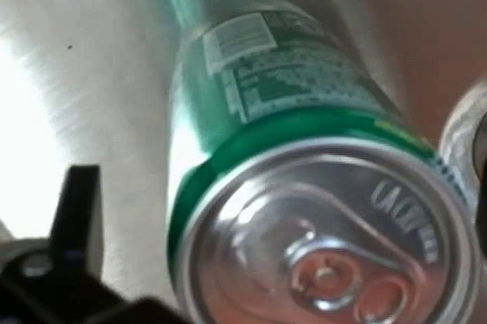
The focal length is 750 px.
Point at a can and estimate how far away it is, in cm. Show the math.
Pixel: (324, 258)
Edge pixels: (170, 184), (452, 175)
Size in the image = √((452 − 170)² + (184 − 175)²) = 282 px
Actual size ≈ 5.0 cm
Distance from the camera = focal length × actual size / size in the image = 750 × 5.0 / 282 = 13.3 cm
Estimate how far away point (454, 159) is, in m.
0.231
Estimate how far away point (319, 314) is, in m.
0.140
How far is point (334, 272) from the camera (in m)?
0.137
